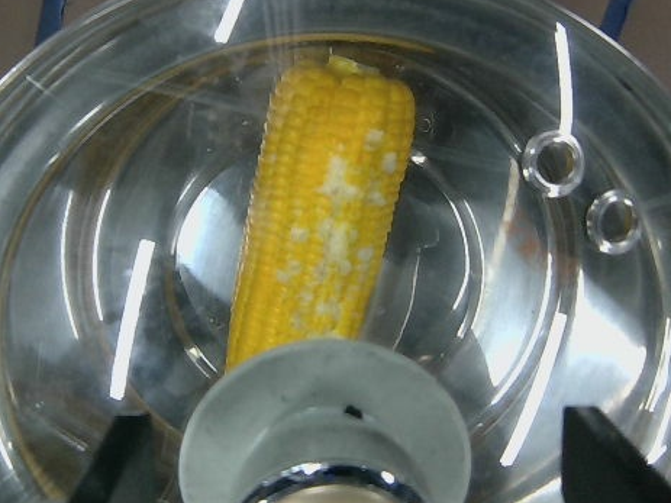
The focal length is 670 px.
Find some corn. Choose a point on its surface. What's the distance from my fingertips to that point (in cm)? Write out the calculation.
Where the fingertips would meet: pixel (352, 424), depth: about 16.0 cm
Corn: pixel (336, 141), depth: about 21.7 cm
Ahead = object depth - fingertip depth = 21.7 - 16.0 = 5.7 cm
Right of the fingertips: about -0.1 cm
Down from the fingertips: about -7.0 cm
Straight-line distance = sqrt(ahead^2 + right^2 + down^2) = sqrt(5.7^2 + (-0.1)^2 + (-7.0)^2) = 9.0 cm
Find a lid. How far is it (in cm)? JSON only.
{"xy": [565, 267], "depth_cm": 25.1}
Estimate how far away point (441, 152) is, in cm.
26.6
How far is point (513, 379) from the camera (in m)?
0.276
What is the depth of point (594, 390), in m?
0.238
